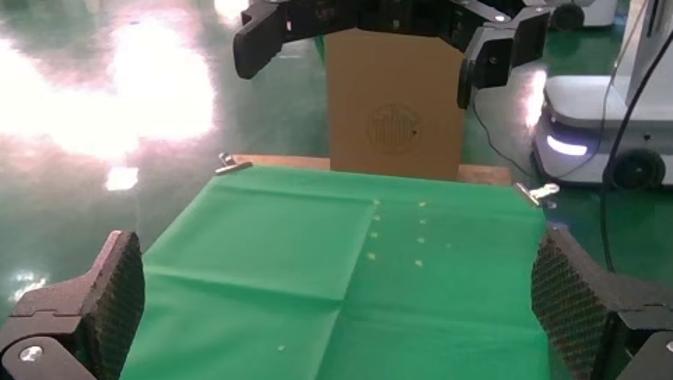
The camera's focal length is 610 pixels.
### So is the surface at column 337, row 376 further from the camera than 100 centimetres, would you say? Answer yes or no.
No.

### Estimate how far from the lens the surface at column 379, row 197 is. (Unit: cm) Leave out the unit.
109.7

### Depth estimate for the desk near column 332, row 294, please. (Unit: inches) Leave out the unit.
33.9

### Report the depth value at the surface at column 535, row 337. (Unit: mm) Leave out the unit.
811

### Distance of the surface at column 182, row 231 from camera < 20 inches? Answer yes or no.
No.

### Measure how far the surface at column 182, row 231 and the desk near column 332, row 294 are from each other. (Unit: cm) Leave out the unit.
28.6

